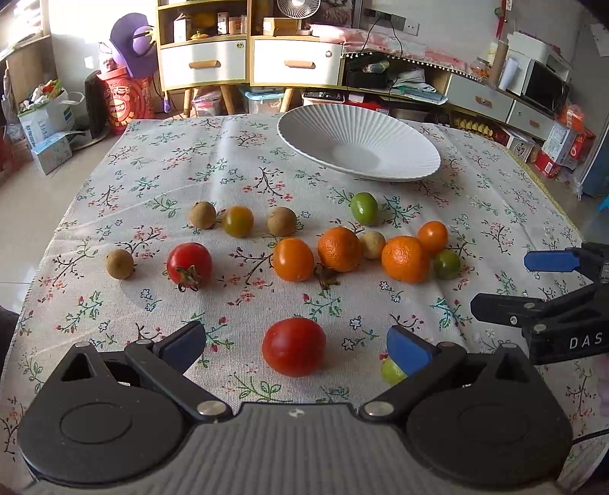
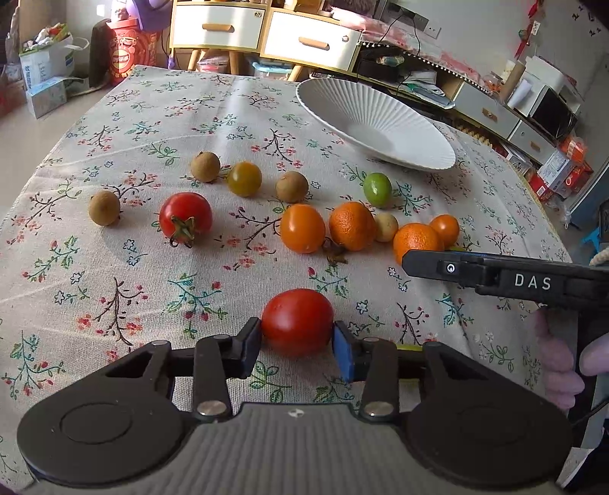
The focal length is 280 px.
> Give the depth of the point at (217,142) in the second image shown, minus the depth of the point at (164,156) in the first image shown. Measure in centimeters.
-7.8 cm
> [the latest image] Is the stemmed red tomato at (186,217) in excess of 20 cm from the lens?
No
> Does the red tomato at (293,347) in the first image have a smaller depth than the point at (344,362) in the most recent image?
No
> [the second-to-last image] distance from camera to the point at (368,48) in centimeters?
88.9 cm
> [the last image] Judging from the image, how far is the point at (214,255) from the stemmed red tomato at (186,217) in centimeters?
3.3 cm
